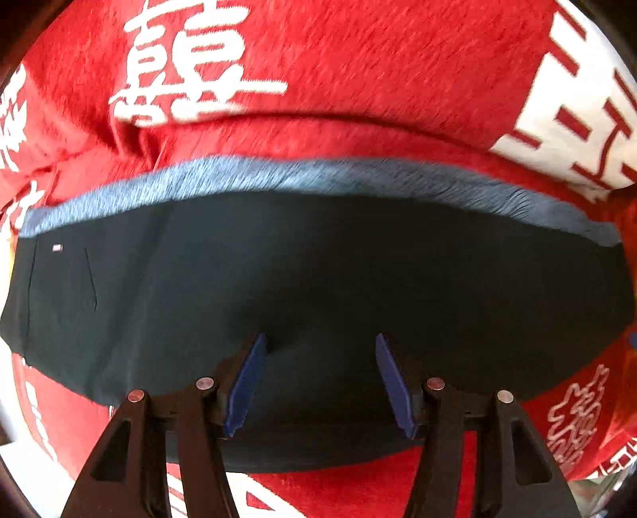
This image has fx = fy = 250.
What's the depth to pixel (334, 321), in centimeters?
Roughly 13.2 cm.
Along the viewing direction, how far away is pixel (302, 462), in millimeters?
I'd say 107 mm.
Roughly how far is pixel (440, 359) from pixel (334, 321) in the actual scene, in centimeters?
Roughly 6.8 cm.
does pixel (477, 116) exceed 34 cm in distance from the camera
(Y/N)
N.
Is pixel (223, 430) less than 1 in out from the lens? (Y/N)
N.
